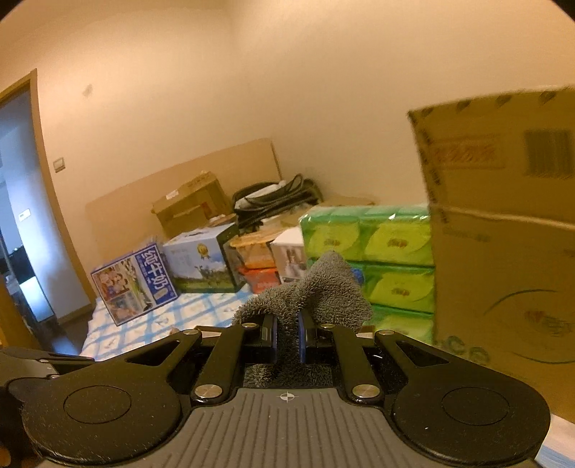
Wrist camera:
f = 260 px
| viewer distance to the spot at column 174, row 346 | 8.3 cm. |
| viewer distance to the spot at column 113, row 169 | 140.7 cm. |
| viewer distance to the spot at column 382, row 80 | 83.7 cm. |
